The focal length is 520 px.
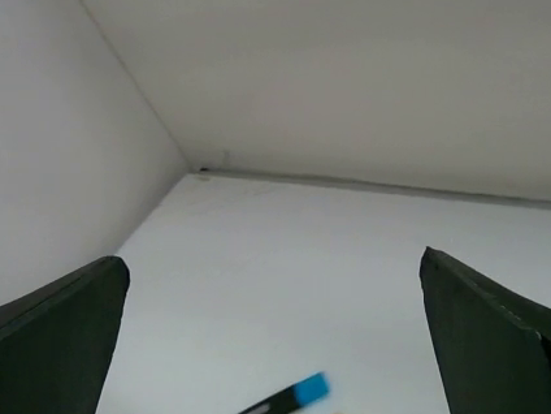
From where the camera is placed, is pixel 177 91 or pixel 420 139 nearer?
pixel 420 139

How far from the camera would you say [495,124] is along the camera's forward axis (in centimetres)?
59.1

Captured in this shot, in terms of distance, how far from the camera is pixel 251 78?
2.476 ft

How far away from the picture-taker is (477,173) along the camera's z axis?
661mm

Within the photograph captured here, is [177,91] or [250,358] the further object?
[177,91]

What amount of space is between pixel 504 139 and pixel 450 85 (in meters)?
0.094

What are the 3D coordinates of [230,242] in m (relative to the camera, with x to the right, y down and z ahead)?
(-0.068, 0.054, 0.792)

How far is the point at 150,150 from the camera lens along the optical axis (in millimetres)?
971

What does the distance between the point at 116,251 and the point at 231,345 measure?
1.222ft

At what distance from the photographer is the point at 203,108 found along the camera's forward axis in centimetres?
87.2

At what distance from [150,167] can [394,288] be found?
552 mm

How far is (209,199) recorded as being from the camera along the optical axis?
900 millimetres

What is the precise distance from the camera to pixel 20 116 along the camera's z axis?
0.784 meters

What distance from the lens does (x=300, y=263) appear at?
701mm

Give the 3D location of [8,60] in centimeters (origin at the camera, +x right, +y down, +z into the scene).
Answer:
(-39.6, -21.7, 76.3)

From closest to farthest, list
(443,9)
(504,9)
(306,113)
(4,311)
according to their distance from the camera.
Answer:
(4,311)
(504,9)
(443,9)
(306,113)

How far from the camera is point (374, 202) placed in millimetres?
734

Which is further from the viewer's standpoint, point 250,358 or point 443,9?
point 250,358

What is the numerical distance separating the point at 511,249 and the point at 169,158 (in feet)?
2.149

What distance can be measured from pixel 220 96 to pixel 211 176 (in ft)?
0.585

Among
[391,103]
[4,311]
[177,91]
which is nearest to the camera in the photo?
[4,311]

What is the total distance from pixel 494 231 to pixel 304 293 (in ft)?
0.807

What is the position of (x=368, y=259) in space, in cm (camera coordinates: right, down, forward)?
(12.0, 6.8, 66.0)
